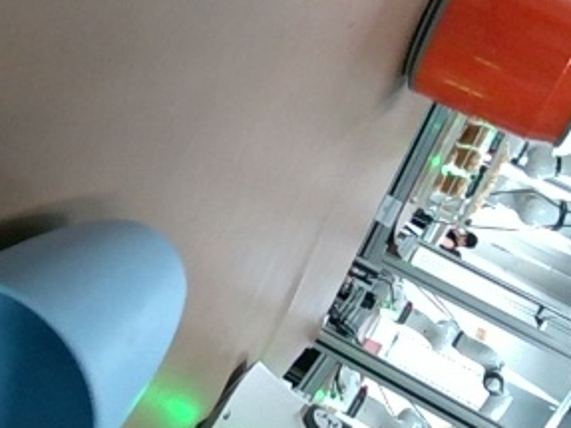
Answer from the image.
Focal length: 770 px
Input: Taking the cup at column 44, row 359 as the closer one, how much farther is the spot at pixel column 438, row 8?
Output: roughly 651 mm
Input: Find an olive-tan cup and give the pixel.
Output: no olive-tan cup in this image
